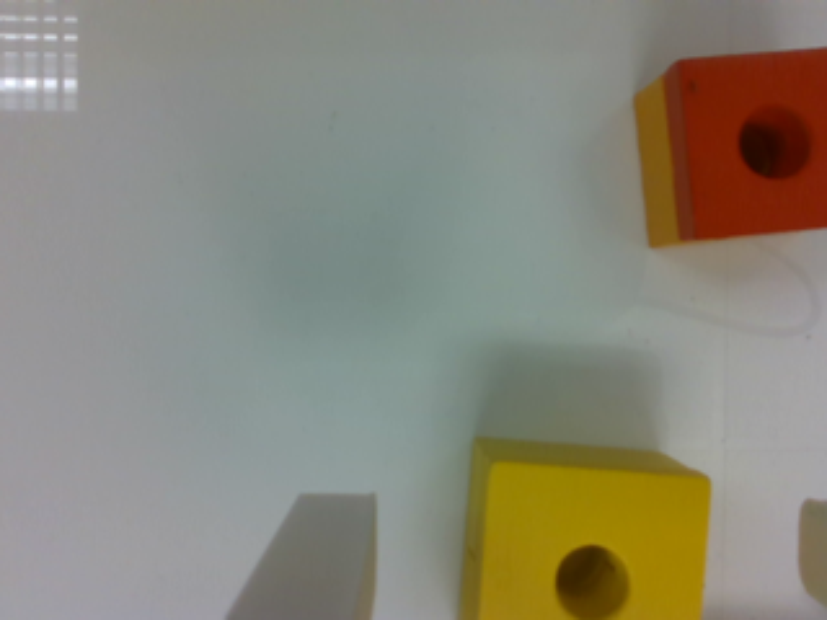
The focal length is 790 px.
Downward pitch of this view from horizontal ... 88 degrees
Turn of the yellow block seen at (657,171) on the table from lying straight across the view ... 83 degrees
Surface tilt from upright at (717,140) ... 88 degrees
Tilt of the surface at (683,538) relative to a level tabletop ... 2 degrees
